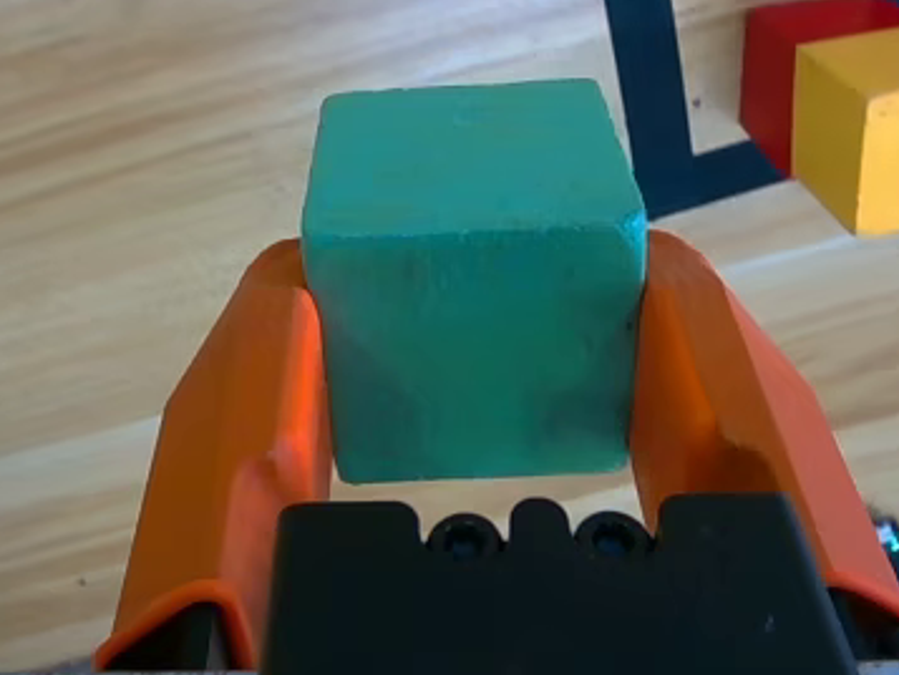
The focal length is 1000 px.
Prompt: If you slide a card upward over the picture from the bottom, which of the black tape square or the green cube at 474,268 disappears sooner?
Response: the green cube

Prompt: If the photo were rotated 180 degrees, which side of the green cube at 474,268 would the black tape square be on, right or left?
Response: left

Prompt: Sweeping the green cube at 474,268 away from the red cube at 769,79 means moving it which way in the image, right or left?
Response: left

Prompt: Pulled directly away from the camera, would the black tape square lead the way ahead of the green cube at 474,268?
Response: yes

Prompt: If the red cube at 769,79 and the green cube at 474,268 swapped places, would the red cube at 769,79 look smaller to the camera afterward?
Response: no

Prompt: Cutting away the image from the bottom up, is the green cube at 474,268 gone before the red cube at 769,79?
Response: yes

